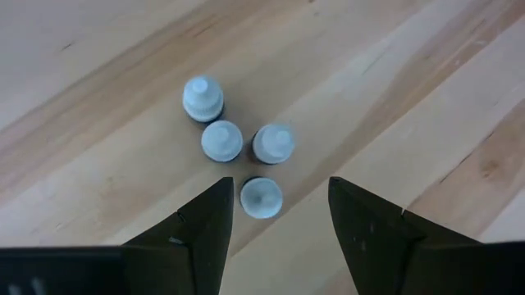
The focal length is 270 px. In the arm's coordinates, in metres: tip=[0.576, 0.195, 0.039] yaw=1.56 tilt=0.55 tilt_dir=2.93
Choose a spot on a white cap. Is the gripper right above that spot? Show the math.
White cap: at (261, 193)
Where the gripper would land: (283, 192)
Offset right in the picture ~ -0.010 m
Offset up in the picture ~ 0.000 m
Picture right, in the arm's axes = (cos(yaw), sin(yaw)) = (cos(1.56), sin(1.56)) = (0.011, 1.000)
Picture up, in the arm's axes = (-sin(yaw), cos(yaw)) = (-1.000, 0.011)
Move = offset right * picture right + offset up * picture up = -0.010 * (0.011, 1.000) + 0.000 * (-1.000, 0.011) = (0.000, -0.010) m
New position = tip + move = (0.576, 0.195) + (0.000, -0.010) = (0.576, 0.185) m
Length of the move = sqrt(0.000**2 + (-0.010)**2) = 0.010 m
Lined up (within 0.02 m)? 0.010 < 0.02, so yes
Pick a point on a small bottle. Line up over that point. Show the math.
Small bottle: at (203, 97)
Where the gripper would land: (283, 192)
Offset right in the picture ~ -0.034 m
Offset up in the picture ~ 0.037 m
Picture right, in the arm's axes = (cos(yaw), sin(yaw)) = (cos(1.56), sin(1.56)) = (0.011, 1.000)
Picture up, in the arm's axes = (-sin(yaw), cos(yaw)) = (-1.000, 0.011)
Move = offset right * picture right + offset up * picture up = -0.034 * (0.011, 1.000) + 0.037 * (-1.000, 0.011) = (-0.037, -0.034) m
New position = tip + move = (0.576, 0.195) + (-0.037, -0.034) = (0.539, 0.161) m
Length of the move = sqrt((-0.037)**2 + (-0.034)**2) = 0.050 m
Lined up to begin with (within 0.02 m)? 0.050 >= 0.02, so no
